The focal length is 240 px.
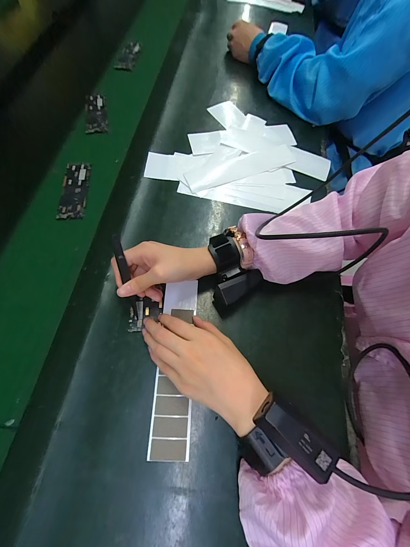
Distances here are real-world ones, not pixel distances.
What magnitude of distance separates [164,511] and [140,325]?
0.645ft

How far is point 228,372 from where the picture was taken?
0.256m

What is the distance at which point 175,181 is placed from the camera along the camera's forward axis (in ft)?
1.398

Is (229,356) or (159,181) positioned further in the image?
(159,181)

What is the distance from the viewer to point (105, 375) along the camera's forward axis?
11.67 inches

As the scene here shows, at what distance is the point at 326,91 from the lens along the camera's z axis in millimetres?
434

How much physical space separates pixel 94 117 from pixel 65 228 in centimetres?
26.9

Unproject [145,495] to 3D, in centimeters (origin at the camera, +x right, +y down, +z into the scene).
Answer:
(-6.3, 23.5, 25.3)

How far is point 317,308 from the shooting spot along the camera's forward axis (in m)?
0.345

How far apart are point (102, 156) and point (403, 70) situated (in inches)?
22.08

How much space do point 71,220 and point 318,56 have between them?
1.725ft

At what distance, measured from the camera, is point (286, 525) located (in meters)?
0.195

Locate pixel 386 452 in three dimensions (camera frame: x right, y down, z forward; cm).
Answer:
(17.9, 17.6, 23.2)

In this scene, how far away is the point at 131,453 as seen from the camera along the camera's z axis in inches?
10.51

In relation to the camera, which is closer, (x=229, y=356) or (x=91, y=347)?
(x=229, y=356)

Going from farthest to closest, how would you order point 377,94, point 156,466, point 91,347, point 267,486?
1. point 377,94
2. point 91,347
3. point 156,466
4. point 267,486

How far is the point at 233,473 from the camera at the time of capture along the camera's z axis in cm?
26.4

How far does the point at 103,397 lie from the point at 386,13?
0.639 metres

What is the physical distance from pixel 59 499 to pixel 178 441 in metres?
0.128

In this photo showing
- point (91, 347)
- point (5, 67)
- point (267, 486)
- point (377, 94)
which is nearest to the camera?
point (267, 486)

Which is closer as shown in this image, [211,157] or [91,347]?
[91,347]

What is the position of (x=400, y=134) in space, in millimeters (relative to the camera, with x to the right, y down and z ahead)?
(474, -338, 563)

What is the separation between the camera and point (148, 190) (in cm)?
41.4
